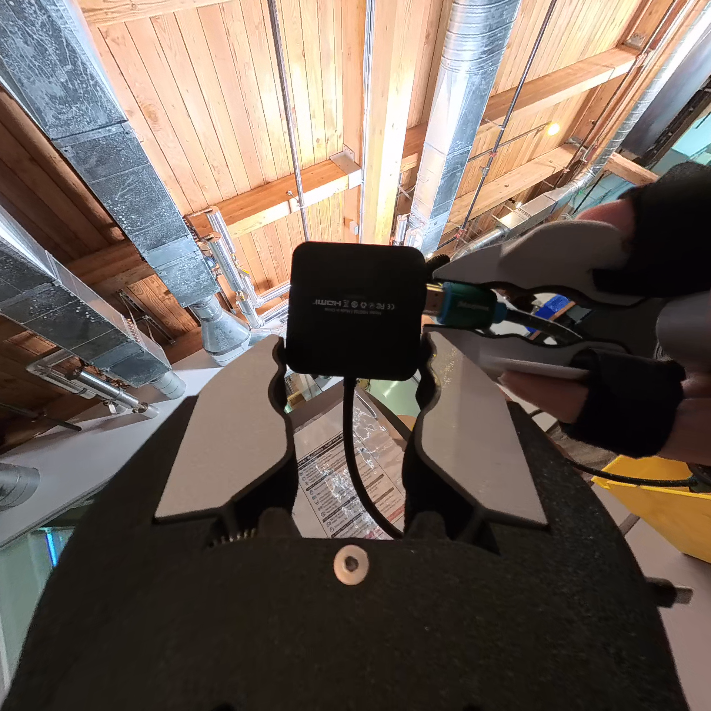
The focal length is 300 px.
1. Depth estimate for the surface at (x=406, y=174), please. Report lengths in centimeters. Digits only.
348.6
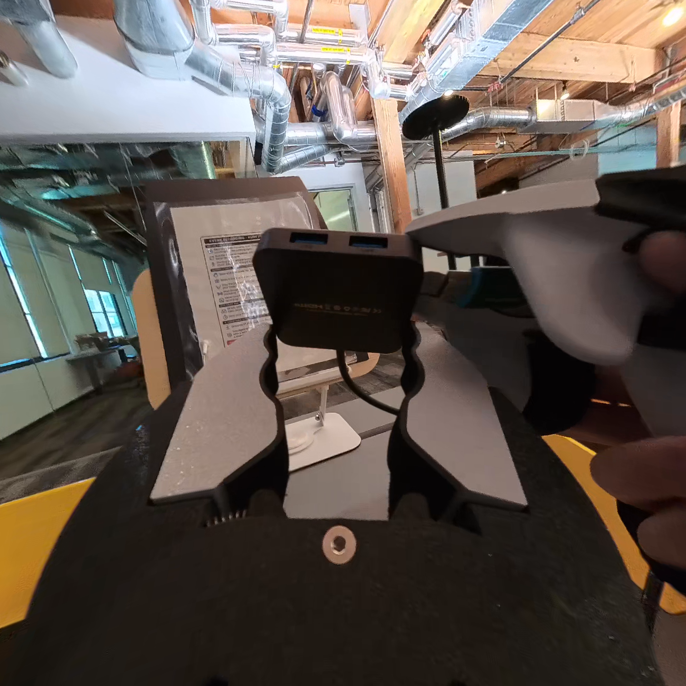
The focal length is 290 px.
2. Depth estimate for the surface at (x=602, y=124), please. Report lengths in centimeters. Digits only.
425.2
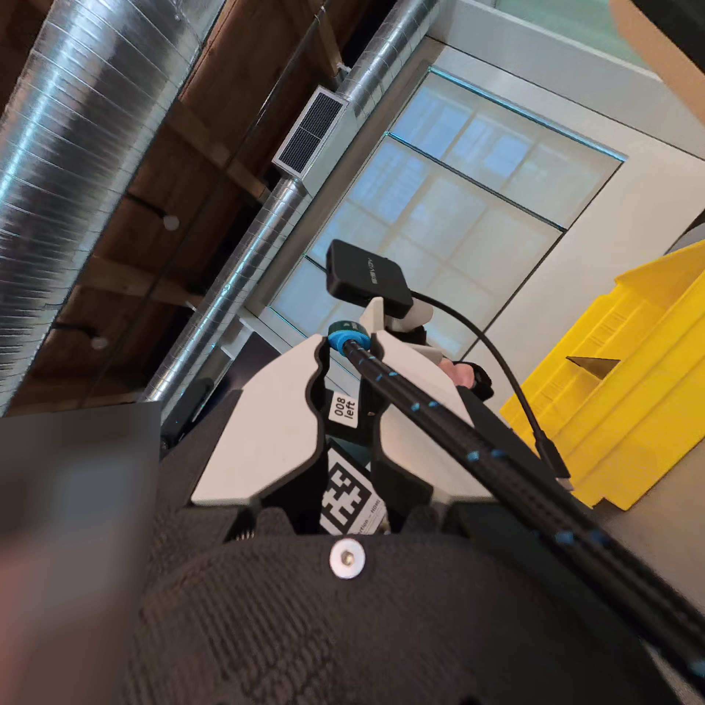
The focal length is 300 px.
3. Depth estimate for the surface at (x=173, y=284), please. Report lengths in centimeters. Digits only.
281.5
